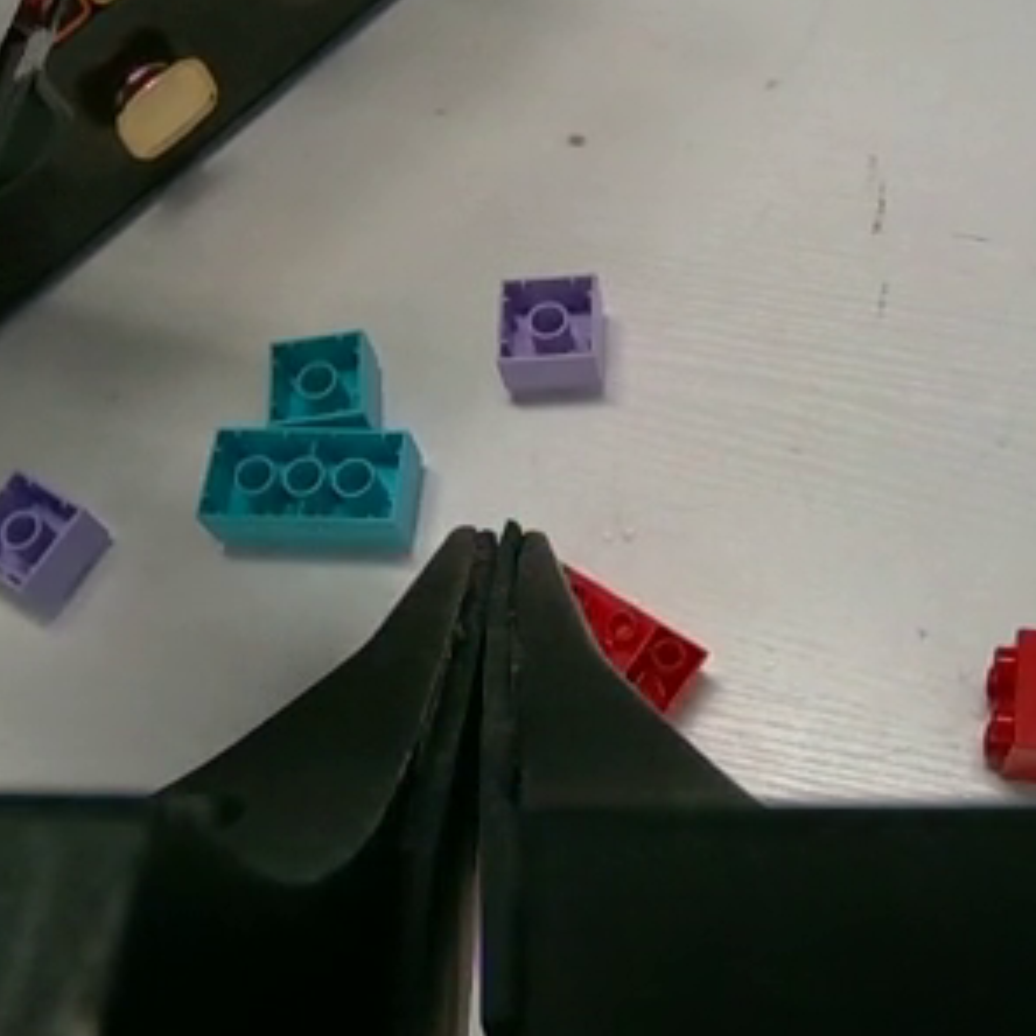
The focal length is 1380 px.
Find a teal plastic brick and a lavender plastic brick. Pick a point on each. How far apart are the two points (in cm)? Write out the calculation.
Teal plastic brick: at (288, 488), depth ≈ 42.2 cm
Lavender plastic brick: at (33, 540), depth ≈ 42.6 cm
Difference across the image ≈ 8.3 cm
Depth difference = 42.6 − 42.2 = 0.4 cm
Total distance = √(difference across the image² + depth difference²) = √(8.3² + 0.4²) = 8.3 cm
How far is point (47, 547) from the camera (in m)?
0.43
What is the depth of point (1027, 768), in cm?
35.6
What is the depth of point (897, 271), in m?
0.45
